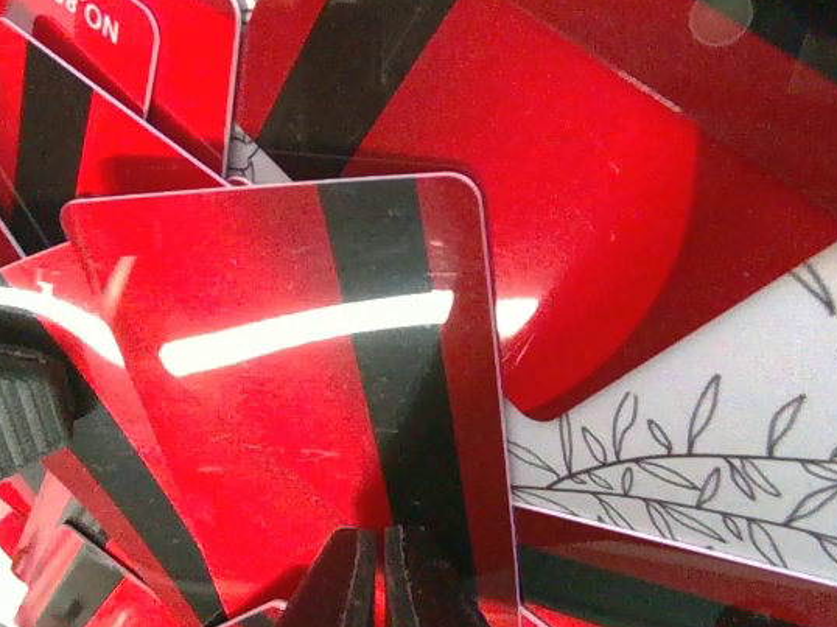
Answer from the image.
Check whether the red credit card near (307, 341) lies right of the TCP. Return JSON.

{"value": false}

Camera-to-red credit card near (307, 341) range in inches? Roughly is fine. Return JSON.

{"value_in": 3}

